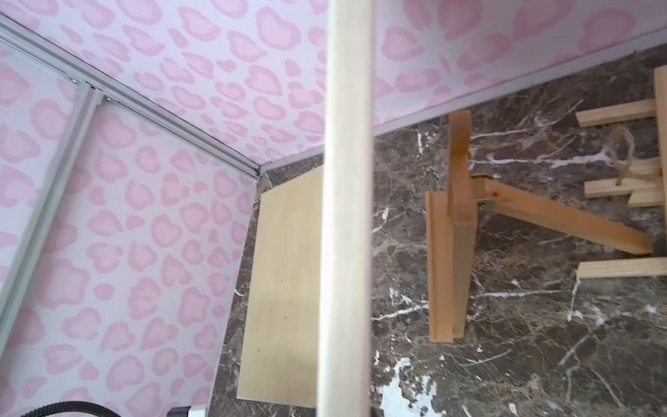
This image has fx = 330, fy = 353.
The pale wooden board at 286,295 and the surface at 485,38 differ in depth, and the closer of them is the surface at 485,38.
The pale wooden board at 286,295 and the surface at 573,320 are 481 mm apart.
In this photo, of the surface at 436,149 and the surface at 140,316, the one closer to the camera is the surface at 436,149.
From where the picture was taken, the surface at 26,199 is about 612 mm away.
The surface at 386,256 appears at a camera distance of 548 mm.
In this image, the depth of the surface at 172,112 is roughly 790 mm.
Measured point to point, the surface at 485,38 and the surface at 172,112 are 663 mm apart.
